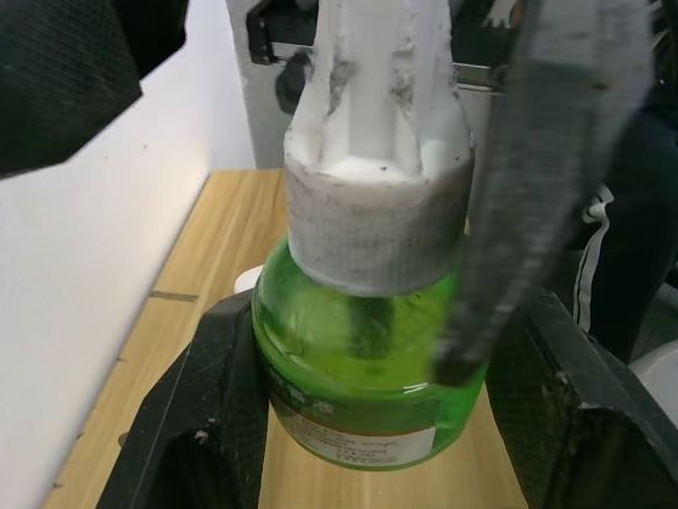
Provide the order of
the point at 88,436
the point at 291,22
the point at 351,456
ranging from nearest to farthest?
the point at 351,456 < the point at 291,22 < the point at 88,436

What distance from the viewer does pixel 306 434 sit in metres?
0.07

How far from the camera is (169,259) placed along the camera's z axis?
45.8 cm

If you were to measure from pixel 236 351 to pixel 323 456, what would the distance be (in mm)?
23

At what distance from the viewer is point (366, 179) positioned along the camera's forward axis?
0.174 ft

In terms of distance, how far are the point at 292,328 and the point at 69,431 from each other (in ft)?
1.14

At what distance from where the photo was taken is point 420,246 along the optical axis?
5.7 cm

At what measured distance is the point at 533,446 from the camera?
0.223 feet

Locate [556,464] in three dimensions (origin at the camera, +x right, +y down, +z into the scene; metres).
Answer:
(0.029, 0.028, 0.063)

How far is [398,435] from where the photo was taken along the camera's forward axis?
6.9 centimetres

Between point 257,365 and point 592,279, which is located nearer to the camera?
point 257,365

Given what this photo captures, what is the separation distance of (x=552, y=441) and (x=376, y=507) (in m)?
0.24

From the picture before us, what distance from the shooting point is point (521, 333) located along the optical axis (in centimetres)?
7.1

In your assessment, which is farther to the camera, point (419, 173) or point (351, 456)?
point (351, 456)

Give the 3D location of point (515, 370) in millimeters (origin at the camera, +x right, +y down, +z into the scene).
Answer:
(27, 18, 73)

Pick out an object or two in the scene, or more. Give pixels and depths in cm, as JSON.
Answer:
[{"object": "green bottle", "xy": [364, 363], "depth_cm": 6.5}]

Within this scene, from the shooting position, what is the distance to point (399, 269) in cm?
5.9

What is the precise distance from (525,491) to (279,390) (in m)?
0.04
